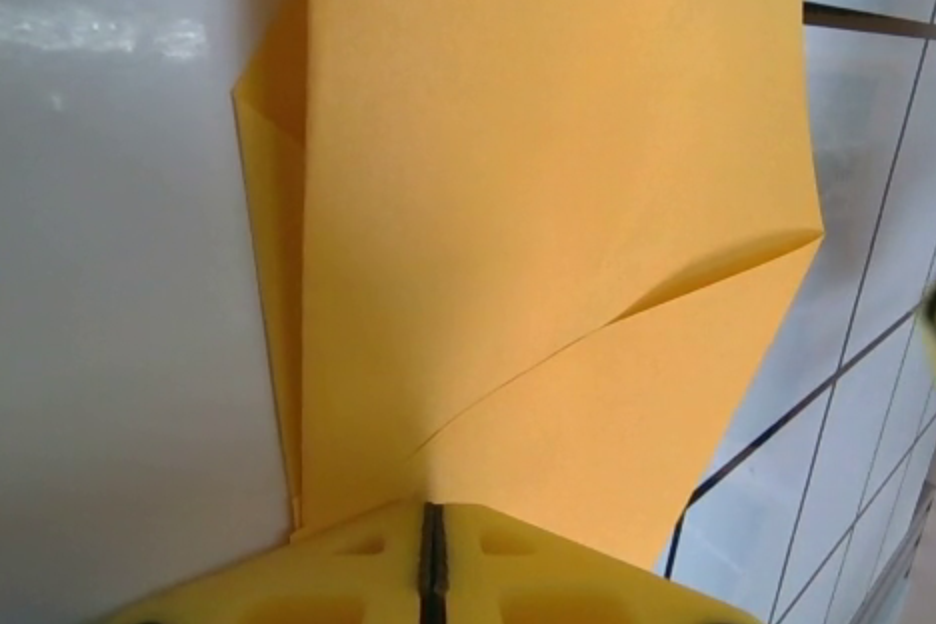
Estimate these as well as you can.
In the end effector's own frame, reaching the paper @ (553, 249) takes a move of 1.5 centimeters to the right, 2.9 centimeters up and 1.9 centimeters forward.
